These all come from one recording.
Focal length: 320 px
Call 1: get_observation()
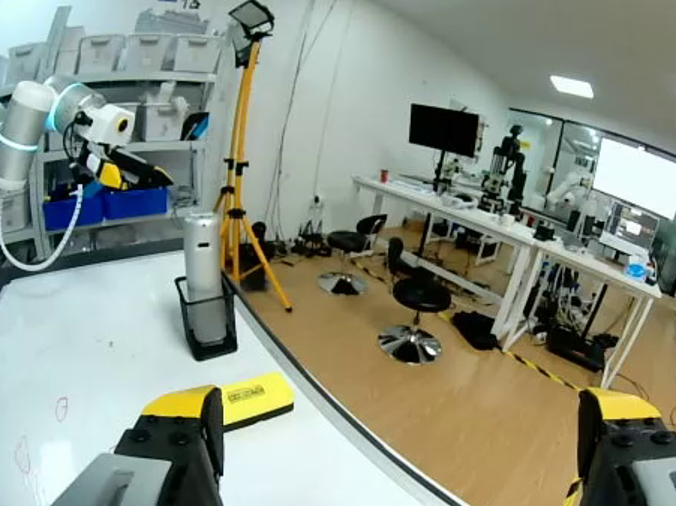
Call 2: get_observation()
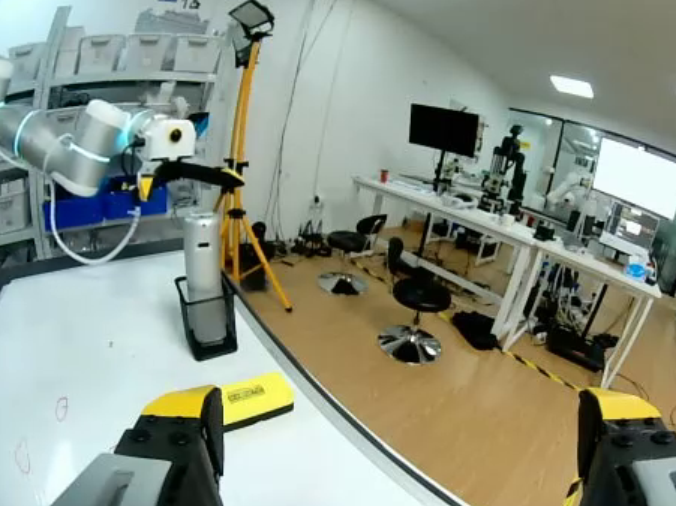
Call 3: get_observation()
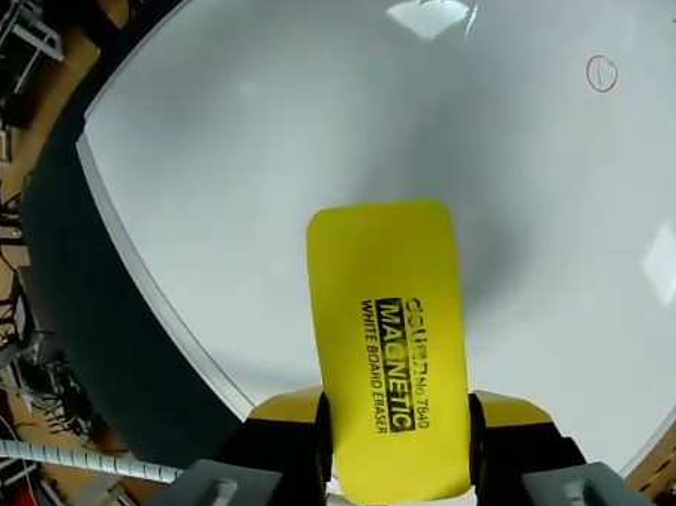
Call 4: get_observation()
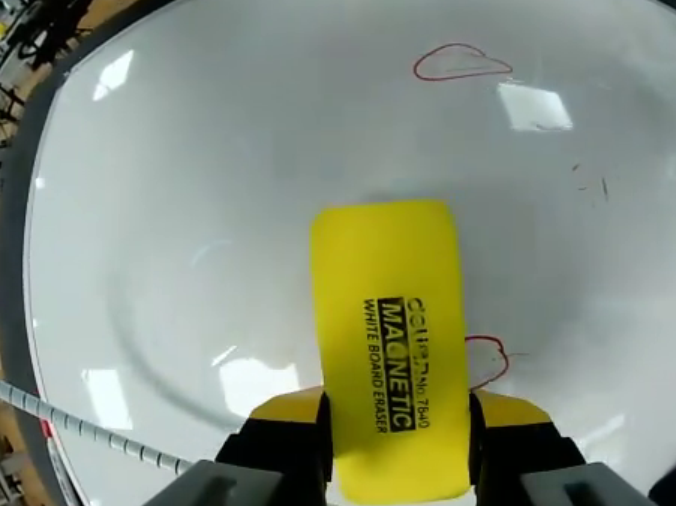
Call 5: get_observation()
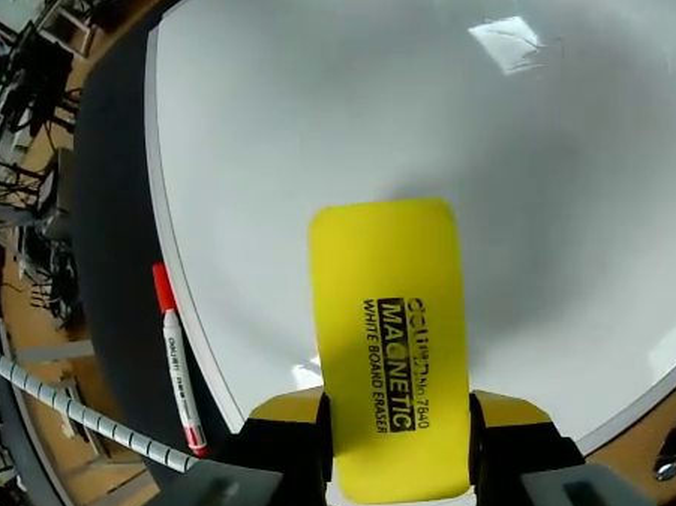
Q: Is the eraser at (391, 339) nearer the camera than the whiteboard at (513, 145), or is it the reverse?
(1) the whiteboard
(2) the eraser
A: 2
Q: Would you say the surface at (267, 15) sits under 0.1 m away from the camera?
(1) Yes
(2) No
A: 2
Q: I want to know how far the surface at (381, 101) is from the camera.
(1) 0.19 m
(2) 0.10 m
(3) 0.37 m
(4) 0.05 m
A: 1
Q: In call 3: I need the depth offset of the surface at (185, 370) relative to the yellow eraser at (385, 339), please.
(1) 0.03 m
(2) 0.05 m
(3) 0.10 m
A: 3
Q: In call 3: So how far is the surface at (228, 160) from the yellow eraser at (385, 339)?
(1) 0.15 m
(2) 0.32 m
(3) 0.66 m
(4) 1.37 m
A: 1
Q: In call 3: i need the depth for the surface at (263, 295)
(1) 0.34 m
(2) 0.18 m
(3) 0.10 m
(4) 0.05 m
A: 2
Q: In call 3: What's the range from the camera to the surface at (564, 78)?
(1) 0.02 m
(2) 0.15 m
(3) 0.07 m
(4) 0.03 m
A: 2
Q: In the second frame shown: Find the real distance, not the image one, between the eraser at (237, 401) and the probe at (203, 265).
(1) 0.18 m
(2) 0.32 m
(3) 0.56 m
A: 1
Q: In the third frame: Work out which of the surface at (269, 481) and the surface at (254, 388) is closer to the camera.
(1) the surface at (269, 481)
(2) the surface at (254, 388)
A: 1
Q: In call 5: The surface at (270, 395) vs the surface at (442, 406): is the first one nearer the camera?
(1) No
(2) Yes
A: 1
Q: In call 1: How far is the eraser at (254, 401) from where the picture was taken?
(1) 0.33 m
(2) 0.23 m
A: 1
